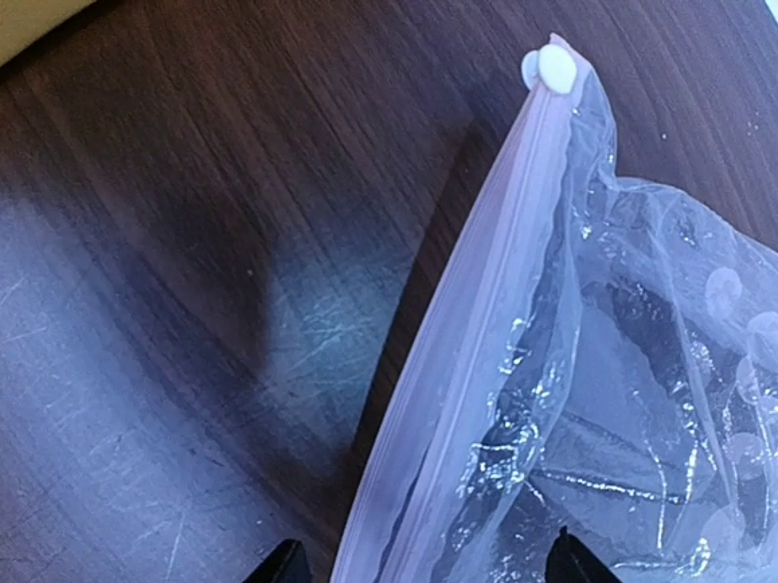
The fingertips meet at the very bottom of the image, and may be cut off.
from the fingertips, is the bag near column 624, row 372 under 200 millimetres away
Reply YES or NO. YES
